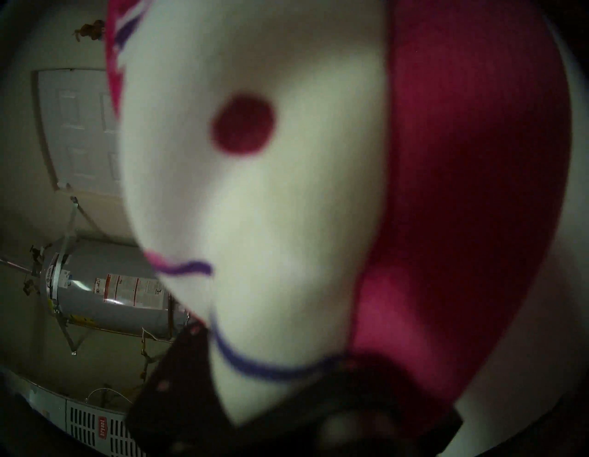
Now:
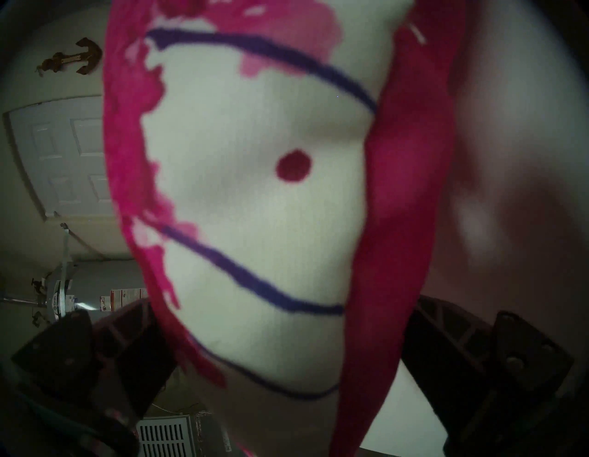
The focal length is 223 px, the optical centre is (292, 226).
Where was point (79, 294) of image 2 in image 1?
[75, 271]
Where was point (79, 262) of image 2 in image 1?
[82, 238]
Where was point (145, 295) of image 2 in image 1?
[143, 286]
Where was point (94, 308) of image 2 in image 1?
[87, 288]
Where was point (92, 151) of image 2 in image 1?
[116, 129]
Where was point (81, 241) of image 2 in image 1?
[88, 218]
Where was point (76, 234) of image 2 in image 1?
[84, 210]
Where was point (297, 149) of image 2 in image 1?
moved
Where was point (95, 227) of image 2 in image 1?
[105, 207]
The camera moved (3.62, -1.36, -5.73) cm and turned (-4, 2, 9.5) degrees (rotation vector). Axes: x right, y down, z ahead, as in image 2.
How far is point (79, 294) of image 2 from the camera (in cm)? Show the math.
Match in image 1: (75, 271)
Lens distortion: too large to triangulate
Estimated depth: about 124.1 cm
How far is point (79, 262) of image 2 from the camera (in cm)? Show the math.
Match in image 1: (82, 238)
Lens distortion: too large to triangulate
Estimated depth: about 143.3 cm
